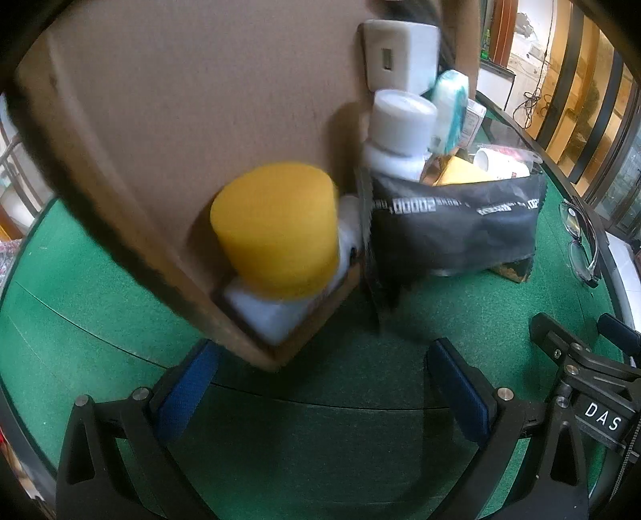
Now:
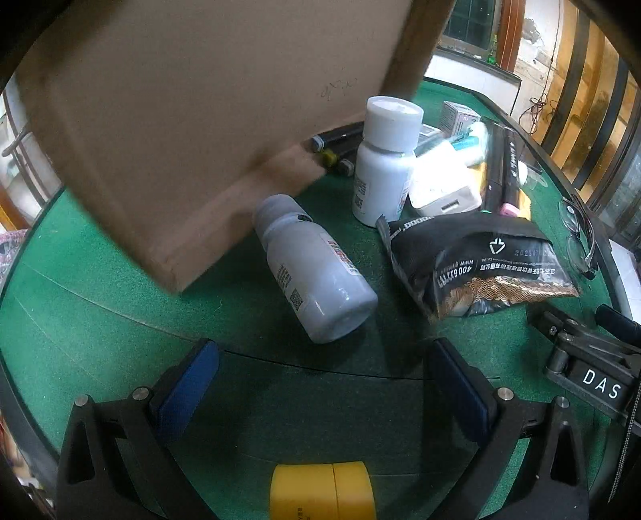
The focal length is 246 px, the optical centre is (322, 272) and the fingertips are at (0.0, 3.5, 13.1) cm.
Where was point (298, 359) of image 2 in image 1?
[292, 393]
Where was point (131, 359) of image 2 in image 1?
[124, 390]
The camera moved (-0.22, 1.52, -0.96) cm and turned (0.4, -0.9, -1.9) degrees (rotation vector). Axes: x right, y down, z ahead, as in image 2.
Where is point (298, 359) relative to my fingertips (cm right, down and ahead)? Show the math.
In image 1: (292, 393)
Lens distortion: too large to triangulate
Depth by eye ≈ 11.5 cm
Right of the camera ≈ -1.2 cm
Down from the camera ≈ 4.3 cm
From the fingertips = (right, down, depth) - fingertips = (-1.2, 4.3, 11.5) - (0.0, 3.5, 13.1) = (-1.2, 0.8, -1.6) cm
Between the fingers? yes
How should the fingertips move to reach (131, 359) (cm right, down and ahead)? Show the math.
In image 1: (124, 390)
Lens distortion: too large to triangulate
Depth by eye ≈ 11.2 cm
Right of the camera ≈ -11.9 cm
Down from the camera ≈ 5.5 cm
From the fingertips = (right, down, depth) - fingertips = (-11.9, 5.5, 11.2) - (0.0, 3.5, 13.1) = (-11.9, 2.0, -1.9) cm
Between the fingers? no
